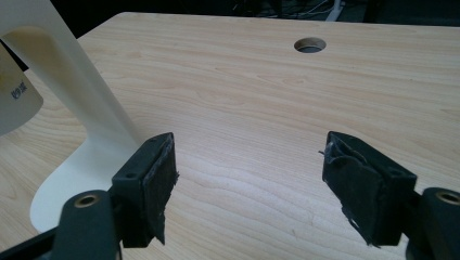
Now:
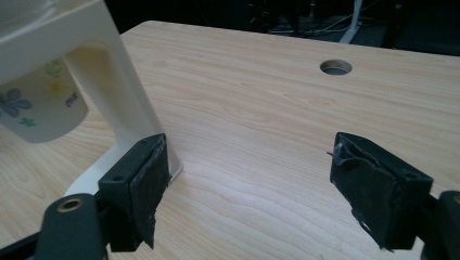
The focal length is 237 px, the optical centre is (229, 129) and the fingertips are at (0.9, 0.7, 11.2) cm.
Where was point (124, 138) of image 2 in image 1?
[96, 132]
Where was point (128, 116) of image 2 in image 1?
[91, 108]
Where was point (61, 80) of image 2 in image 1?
[3, 70]
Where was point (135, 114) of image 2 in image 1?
[95, 104]
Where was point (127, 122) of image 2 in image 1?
[93, 115]
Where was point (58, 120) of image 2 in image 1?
[5, 114]
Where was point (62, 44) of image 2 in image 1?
out of view
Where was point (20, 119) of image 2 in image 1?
out of view
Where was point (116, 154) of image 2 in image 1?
[88, 149]
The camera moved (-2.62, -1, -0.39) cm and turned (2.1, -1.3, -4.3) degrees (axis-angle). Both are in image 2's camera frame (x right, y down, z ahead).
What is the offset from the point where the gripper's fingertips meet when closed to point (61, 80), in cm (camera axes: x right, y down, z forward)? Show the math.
In image 1: (3, 70)
Lens distortion: small
Corrected for the turn = (3, 70) rotated by (-2.1, 1.3, 4.3) degrees = (20, 64)
Disparity in x = 20 - 61 = -41 px
Pixels from centre = 20 - 229 = -209 px
Depth = (focal length · move right - pixels from centre · move ahead) / disparity = (237 · (-2.62) - (-209) · (-0.39)) / (-41) = (-620.94 - 81.51) / (-41) = -702.45 / (-41) = 17.1 cm
Right of the camera ≈ -12.3 cm
Down from the camera ≈ -3.6 cm
From the fingertips = (right, down, depth) - fingertips = (-12.3, -3.6, 17.1) - (0.9, 0.7, 11.2) = (-13.2, -4.3, 5.9) cm
If I closed now, would that point be between the fingertips? no
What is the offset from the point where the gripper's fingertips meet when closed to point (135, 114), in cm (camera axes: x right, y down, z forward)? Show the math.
In image 1: (95, 104)
Lens distortion: small
Corrected for the turn = (95, 104) rotated by (-2.1, 1.3, 4.3) degrees = (104, 103)
Disparity in x = 104 - 135 = -31 px
Pixels from centre = 104 - 229 = -125 px
Depth = (focal length · move right - pixels from centre · move ahead) / disparity = (237 · (-2.62) - (-125) · (-0.39)) / (-31) = (-620.94 - 48.75) / (-31) = -669.69 / (-31) = 21.6 cm
Right of the camera = (x - centre x) · depth / focal length = (135 - 229) · 21.6 / 237 = -8.6 cm
Down from the camera = (y - centre y) · depth / focal length = (114 - 129) · 21.6 / 237 = -1.4 cm
From the fingertips = (right, down, depth) - fingertips = (-8.6, -1.4, 21.6) - (0.9, 0.7, 11.2) = (-9.5, -2.1, 10.4) cm
If I closed now, would that point be between the fingertips? no
